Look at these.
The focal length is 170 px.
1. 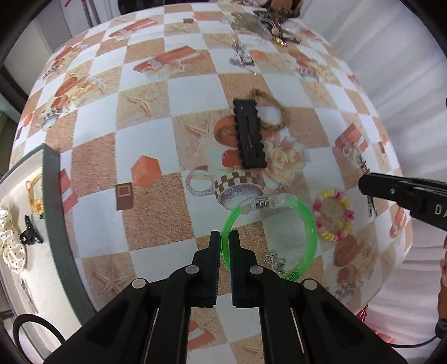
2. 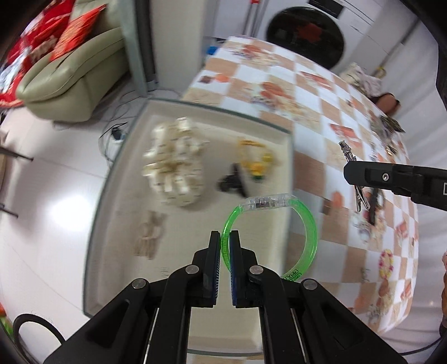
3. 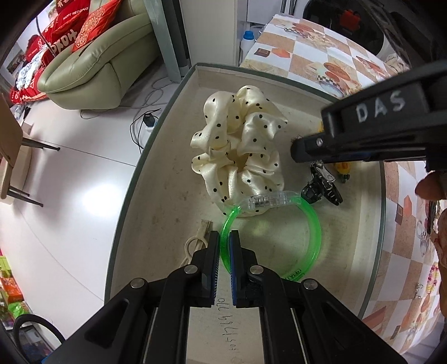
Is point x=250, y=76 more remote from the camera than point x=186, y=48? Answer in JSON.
{"value": false}

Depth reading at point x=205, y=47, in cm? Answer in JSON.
{"value_cm": 67.6}

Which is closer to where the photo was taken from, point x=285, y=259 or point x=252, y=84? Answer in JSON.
{"value": "point x=285, y=259"}

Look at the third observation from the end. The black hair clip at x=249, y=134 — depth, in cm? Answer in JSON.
{"value_cm": 17.3}

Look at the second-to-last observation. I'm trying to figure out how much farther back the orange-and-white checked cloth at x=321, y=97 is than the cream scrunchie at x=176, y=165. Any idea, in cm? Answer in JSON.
{"value_cm": 14.1}

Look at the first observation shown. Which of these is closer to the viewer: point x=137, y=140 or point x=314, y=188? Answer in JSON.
{"value": "point x=137, y=140"}

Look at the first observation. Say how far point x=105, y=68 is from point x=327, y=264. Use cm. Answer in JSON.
{"value_cm": 41.7}

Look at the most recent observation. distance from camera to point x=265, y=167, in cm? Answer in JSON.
{"value_cm": 12.1}

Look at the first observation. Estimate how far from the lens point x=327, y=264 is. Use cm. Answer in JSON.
{"value_cm": 17.0}

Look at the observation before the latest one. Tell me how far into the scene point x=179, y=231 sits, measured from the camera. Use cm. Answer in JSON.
{"value_cm": 18.6}

